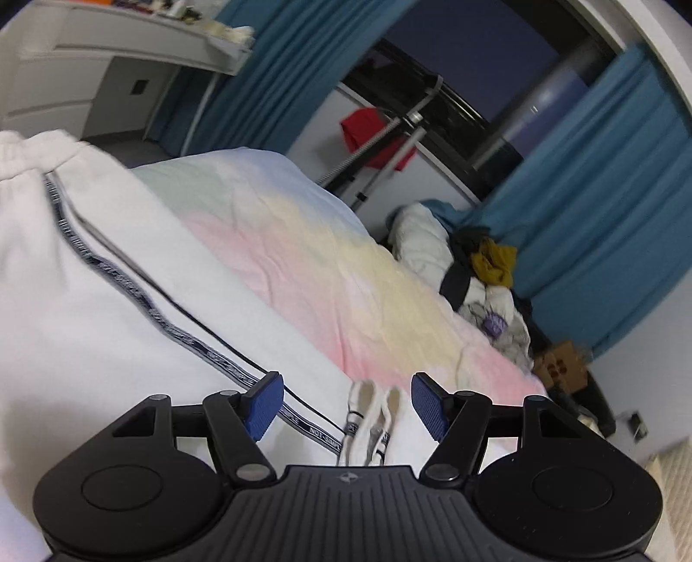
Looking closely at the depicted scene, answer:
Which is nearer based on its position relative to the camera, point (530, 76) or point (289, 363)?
point (289, 363)

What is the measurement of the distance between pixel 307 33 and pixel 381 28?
40.5 cm

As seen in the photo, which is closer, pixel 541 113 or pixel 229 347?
pixel 229 347

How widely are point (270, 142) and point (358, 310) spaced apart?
1489 millimetres

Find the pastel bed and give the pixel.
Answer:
(312,242)

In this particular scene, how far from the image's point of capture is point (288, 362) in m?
0.277

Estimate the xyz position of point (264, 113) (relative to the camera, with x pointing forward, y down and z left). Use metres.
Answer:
(1.507, -0.991, 0.464)

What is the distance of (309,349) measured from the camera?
30.8cm

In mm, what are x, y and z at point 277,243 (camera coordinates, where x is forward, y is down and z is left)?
(416, -70, 96)

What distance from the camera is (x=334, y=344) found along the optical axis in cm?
37.7

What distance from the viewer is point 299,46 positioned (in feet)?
4.474

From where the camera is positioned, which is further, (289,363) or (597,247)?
(597,247)

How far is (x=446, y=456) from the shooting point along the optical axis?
0.208 feet

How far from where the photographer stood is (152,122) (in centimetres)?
144.4

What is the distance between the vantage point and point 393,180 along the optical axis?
160.1 centimetres

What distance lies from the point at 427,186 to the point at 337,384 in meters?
1.496

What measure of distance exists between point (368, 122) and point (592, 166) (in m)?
1.229

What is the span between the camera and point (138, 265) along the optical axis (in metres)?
0.209
